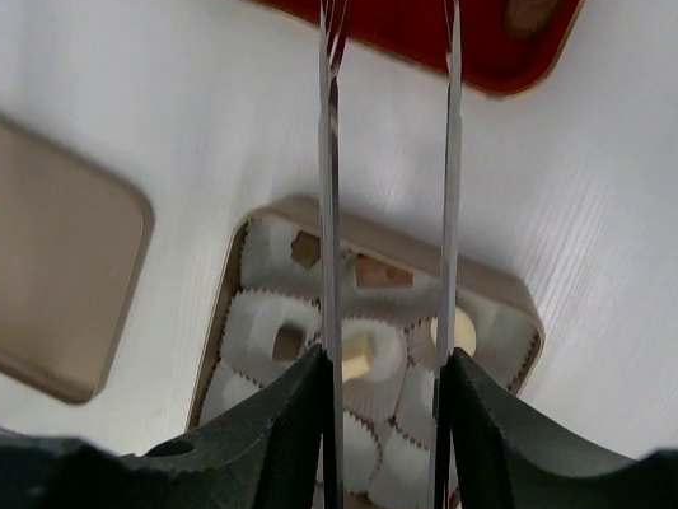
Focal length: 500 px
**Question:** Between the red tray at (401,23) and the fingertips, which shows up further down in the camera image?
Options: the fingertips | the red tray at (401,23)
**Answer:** the fingertips

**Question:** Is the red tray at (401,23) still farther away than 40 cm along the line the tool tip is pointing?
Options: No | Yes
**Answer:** No

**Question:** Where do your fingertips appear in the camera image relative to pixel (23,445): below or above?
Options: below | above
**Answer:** above

